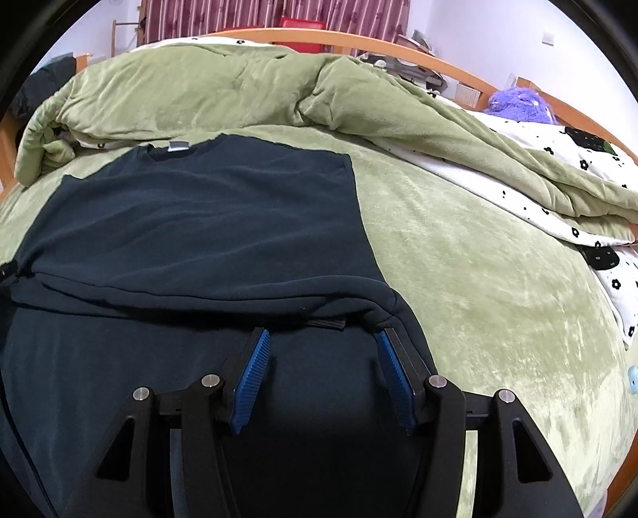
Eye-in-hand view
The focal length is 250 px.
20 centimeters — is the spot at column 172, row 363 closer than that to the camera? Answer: Yes
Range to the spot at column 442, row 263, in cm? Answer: Approx. 22 centimeters
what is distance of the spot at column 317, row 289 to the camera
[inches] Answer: Approx. 6 inches
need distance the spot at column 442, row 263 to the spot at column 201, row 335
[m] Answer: Approx. 0.22 meters
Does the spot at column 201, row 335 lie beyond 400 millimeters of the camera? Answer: No
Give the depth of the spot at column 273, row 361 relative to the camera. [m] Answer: Approx. 0.14 meters
